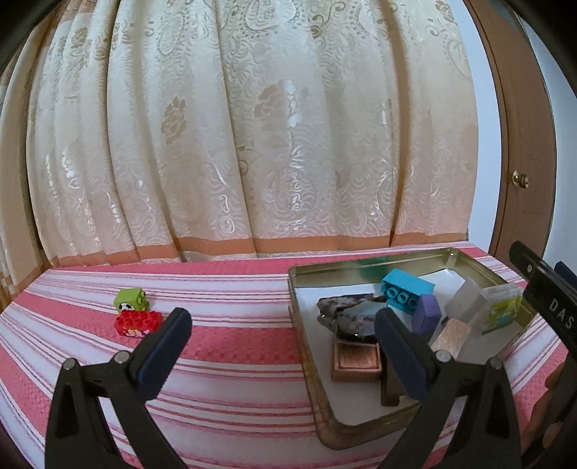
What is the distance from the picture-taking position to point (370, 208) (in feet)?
1.266

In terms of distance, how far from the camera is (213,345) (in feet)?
0.702

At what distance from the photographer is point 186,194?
36.1 cm

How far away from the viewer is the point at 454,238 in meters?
0.429

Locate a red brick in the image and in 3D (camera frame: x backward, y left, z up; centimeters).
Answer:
(139, 322), at (-20.7, 16.7, -8.8)

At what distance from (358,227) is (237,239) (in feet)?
0.742

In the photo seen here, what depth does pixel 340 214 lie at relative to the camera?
39.6 centimetres

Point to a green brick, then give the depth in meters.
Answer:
[130,299], 0.234 meters

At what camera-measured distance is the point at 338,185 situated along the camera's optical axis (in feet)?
1.238

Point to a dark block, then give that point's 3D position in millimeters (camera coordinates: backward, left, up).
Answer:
[391, 382], at (-131, -84, -104)

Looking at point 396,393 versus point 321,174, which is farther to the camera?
point 321,174

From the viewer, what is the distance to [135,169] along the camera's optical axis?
299 mm

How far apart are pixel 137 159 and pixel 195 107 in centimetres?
13.3

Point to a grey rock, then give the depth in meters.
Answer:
(342, 310), 0.181 meters

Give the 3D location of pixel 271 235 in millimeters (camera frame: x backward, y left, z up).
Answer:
(-401, 19, 20)

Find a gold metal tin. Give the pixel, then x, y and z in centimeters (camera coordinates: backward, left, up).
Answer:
[364, 268], at (-28.2, -11.0, -3.0)

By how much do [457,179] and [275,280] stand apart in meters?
0.442

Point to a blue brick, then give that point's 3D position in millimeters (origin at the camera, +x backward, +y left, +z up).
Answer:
(405,290), at (-233, -149, -53)

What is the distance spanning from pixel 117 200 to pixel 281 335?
14.89 inches

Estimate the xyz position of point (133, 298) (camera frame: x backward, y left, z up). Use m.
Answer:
(-0.235, 0.194, -0.068)

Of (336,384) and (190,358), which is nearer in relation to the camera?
(336,384)

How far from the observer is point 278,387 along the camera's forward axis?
16.6 cm
